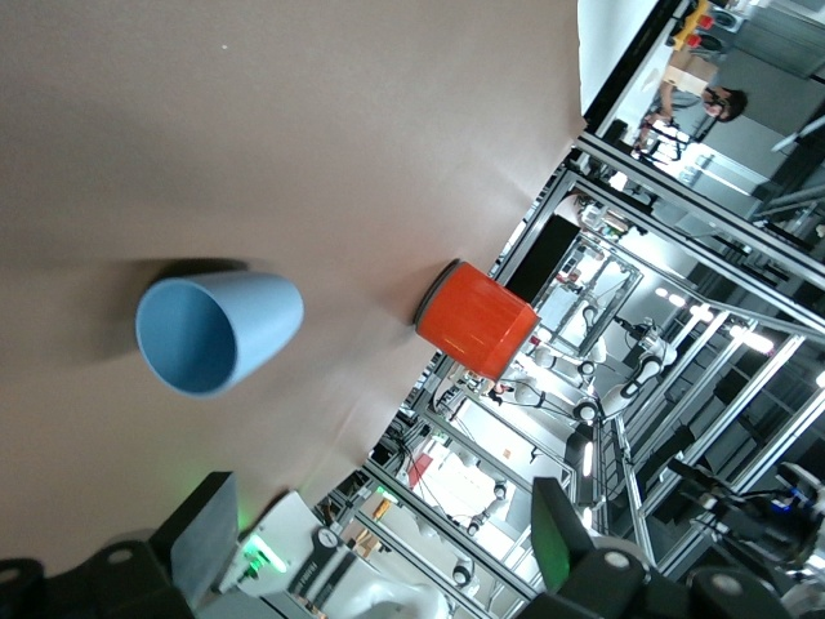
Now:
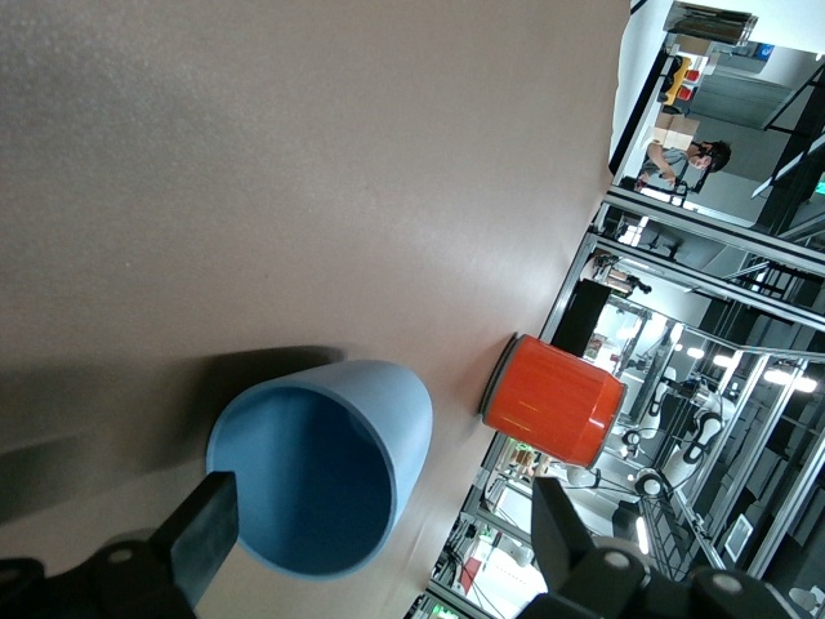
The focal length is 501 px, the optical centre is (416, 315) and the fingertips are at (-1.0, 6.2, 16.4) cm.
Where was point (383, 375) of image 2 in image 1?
[257, 284]
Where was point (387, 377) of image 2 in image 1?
[261, 285]
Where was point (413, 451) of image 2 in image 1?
[262, 337]
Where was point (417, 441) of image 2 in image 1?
[270, 331]
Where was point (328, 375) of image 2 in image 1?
[212, 279]
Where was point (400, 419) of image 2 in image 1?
[257, 315]
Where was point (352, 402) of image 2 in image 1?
[219, 300]
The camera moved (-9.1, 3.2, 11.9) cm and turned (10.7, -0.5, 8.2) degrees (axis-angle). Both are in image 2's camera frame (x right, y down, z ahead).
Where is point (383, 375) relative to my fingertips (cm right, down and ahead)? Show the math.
In image 1: (257, 284)
Lens distortion: small
With the camera's turn undone = (257, 284) rotated by (-10.7, 0.5, -8.2) degrees = (264, 401)
Disparity in x = 264 - 383 = -119 px
Pixels from centre = 264 - 416 = -152 px
Depth = (focal length × move right - pixels from centre × move ahead) / disparity = (501 × (-9.1) - (-152) × 11.9) / (-119) = (-4559.1 - (-1808.8)) / (-119) = -2750.3 / (-119) = 23.1 cm
Right of the camera = (x - centre x) × depth / focal length = (383 - 416) × 23.1 / 501 = -1.5 cm
Down from the camera = (y - centre y) × depth / focal length = (375 - 315) × 23.1 / 501 = 2.8 cm
From the fingertips = (right, down, depth) - fingertips = (-1.5, 2.8, 23.1) - (-1.0, 6.2, 16.4) = (-0.5, -3.4, 6.7) cm
Would closing now pinch that exact spot? no
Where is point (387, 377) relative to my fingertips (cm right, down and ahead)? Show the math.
In image 1: (261, 285)
Lens distortion: small
With the camera's turn undone = (261, 285) rotated by (-10.7, 0.5, -8.2) degrees = (268, 401)
Disparity in x = 268 - 387 = -119 px
Pixels from centre = 268 - 416 = -148 px
Depth = (focal length × move right - pixels from centre × move ahead) / disparity = (501 × (-9.1) - (-148) × 11.9) / (-119) = (-4559.1 - (-1761.2)) / (-119) = -2797.9 / (-119) = 23.5 cm
Right of the camera = (x - centre x) × depth / focal length = (387 - 416) × 23.5 / 501 = -1.4 cm
Down from the camera = (y - centre y) × depth / focal length = (377 - 315) × 23.5 / 501 = 2.9 cm
From the fingertips = (right, down, depth) - fingertips = (-1.4, 2.9, 23.5) - (-1.0, 6.2, 16.4) = (-0.4, -3.3, 7.1) cm
Would closing now pinch that exact spot? no
